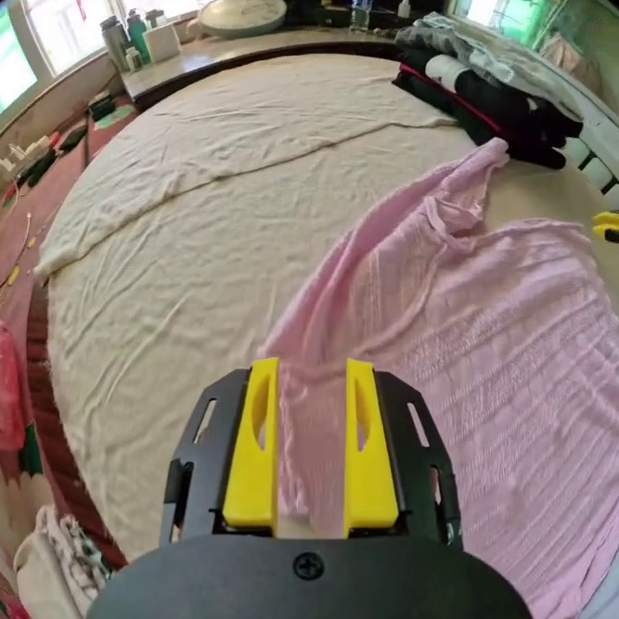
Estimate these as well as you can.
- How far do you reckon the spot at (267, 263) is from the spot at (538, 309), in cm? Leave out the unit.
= 32.1
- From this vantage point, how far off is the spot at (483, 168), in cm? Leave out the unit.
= 32.7
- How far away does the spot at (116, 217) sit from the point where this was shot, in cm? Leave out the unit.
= 29.9
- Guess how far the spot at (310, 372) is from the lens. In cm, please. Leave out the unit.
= 20.8
